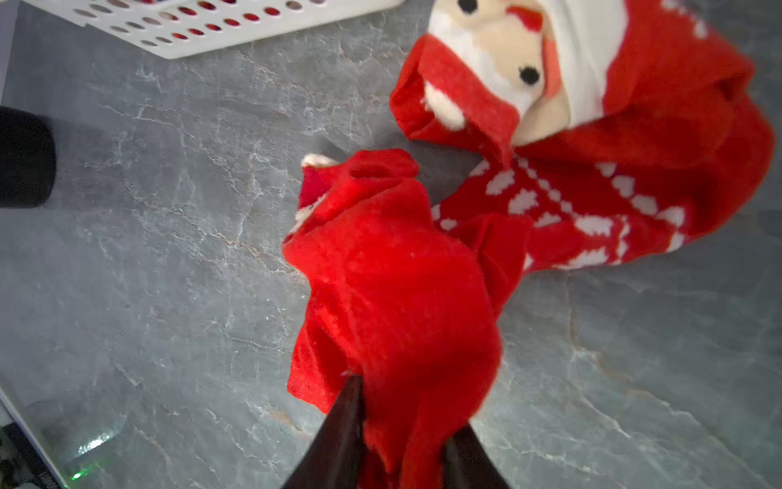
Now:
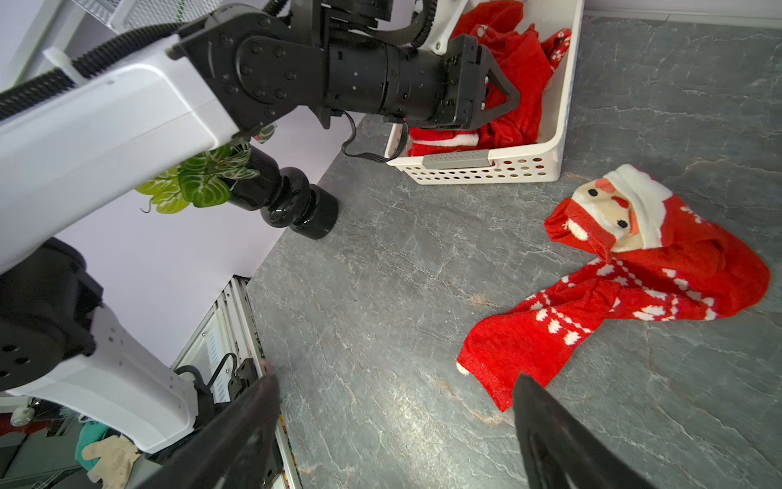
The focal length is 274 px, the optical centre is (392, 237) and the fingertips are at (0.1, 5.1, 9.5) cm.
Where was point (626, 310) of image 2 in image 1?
[542, 266]
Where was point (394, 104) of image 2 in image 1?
out of view
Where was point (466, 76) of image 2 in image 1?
out of view
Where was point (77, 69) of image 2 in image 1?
out of view
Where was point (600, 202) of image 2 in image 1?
[484, 27]
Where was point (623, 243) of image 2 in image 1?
[533, 121]
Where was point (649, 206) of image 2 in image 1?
[587, 15]
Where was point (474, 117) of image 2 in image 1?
out of view
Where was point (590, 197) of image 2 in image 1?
[463, 18]
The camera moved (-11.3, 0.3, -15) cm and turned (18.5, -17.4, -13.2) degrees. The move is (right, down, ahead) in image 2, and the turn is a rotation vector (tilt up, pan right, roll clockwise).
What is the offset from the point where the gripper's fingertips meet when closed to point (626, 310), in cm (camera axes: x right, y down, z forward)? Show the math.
Match in image 1: (542, 266)
Lens distortion: small
Corrected for the turn = (542, 266) rotated by (-18.5, 17.4, 13.2) degrees = (682, 448)
Parallax in y = 448 - 310 = 138 px
Pixels from centre = 448 - 237 = 211 px
Depth = (focal length * move down - pixels from centre * move ahead) / parallax = (274 * 0.3 - 211 * (-15)) / 138 = (82.2 - (-3165)) / 138 = 3247.2 / 138 = 23.5 cm
Right of the camera: about 20.1 cm
Down from the camera: about 5.9 cm
Offset = (right, down, depth) - fingertips = (20.1, 5.9, 23.5) - (0.1, 5.1, 9.5) = (20.0, 0.8, 14.0) cm
Between the fingers? no
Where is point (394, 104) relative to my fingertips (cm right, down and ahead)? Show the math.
Match in image 1: out of view, so can't triangulate
Depth: about 21.7 cm
Right of the camera: about 0.2 cm
Down from the camera: about -9.8 cm
Offset = (right, down, depth) - fingertips = (0.2, -9.8, 21.7) - (0.1, 5.1, 9.5) = (0.1, -14.9, 12.2) cm
Between the fingers? no
